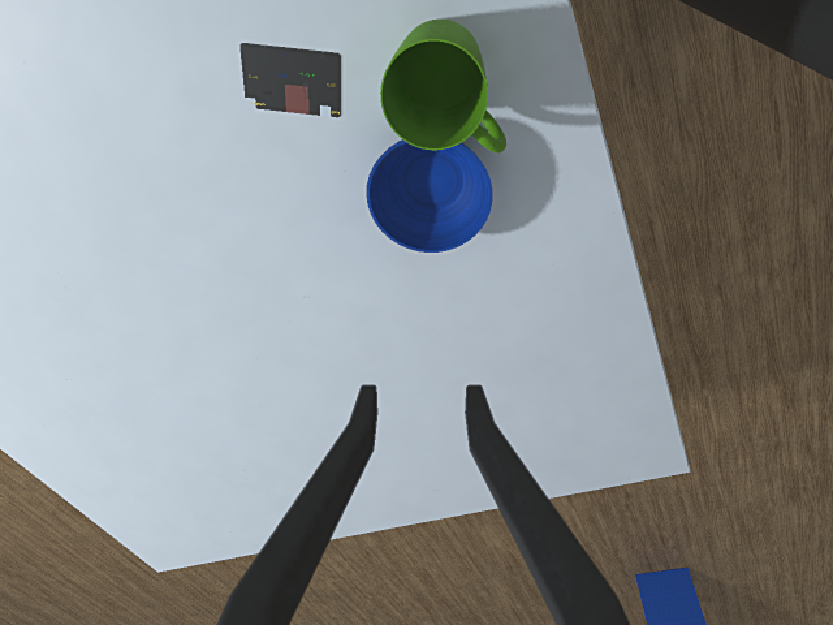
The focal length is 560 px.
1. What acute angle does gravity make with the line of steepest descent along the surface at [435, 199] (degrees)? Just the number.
89
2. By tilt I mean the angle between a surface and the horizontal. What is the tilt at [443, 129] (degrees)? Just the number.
88
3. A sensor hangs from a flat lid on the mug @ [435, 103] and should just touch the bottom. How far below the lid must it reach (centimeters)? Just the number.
8.8
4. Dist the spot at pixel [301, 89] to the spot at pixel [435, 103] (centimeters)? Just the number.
11.8
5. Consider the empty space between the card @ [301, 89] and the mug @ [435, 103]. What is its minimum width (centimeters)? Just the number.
4.8
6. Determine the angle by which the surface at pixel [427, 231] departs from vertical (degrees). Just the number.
33
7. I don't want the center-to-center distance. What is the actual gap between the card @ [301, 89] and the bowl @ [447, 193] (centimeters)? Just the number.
5.5
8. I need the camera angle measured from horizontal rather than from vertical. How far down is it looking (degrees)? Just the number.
53
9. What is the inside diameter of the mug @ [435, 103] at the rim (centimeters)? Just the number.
7.4
